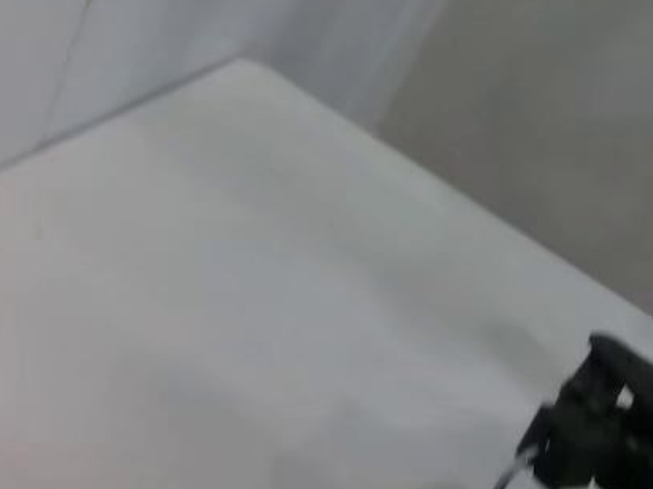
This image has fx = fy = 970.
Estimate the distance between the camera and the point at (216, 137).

Approximately 0.678 metres.

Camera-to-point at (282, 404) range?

It's about 0.509 metres away.

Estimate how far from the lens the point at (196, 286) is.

0.550 metres.

